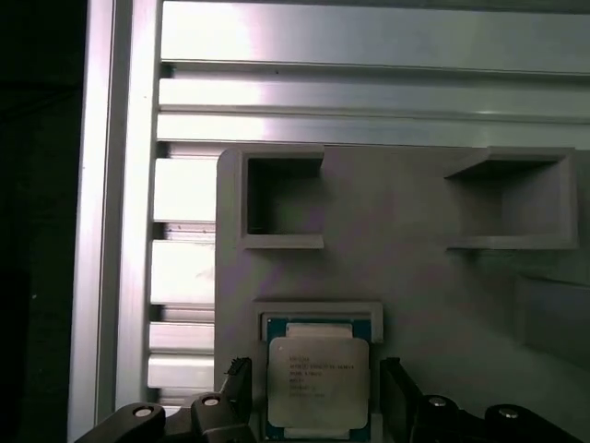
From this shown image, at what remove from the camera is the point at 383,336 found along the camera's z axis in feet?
0.558

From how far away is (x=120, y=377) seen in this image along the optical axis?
0.175 meters

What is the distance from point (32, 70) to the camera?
102.0 centimetres

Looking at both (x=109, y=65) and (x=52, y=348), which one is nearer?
(x=109, y=65)

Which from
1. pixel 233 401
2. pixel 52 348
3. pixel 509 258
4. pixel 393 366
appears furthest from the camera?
pixel 52 348

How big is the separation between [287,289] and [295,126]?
0.079 m

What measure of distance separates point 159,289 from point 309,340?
3.06 inches

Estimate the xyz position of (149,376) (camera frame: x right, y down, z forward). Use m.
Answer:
(-0.070, 0.072, 0.176)

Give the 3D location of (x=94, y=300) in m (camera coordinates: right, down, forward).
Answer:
(-0.097, 0.036, 0.176)

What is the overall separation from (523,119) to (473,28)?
0.171 feet

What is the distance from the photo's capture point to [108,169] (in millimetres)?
178

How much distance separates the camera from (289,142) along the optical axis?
7.10 inches

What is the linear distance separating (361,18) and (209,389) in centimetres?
19.6

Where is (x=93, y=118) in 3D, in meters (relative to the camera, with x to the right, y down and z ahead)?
(-0.098, -0.053, 0.178)

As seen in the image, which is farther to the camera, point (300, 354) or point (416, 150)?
point (416, 150)

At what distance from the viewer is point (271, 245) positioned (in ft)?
0.435

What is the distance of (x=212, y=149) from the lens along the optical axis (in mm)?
181

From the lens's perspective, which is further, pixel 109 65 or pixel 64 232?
pixel 64 232

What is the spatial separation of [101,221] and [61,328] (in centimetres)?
102.6

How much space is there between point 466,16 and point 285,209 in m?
0.134

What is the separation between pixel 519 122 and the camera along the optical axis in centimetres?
18.0

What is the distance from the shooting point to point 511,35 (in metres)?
0.181

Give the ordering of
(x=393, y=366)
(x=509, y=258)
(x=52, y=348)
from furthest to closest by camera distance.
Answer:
1. (x=52, y=348)
2. (x=509, y=258)
3. (x=393, y=366)
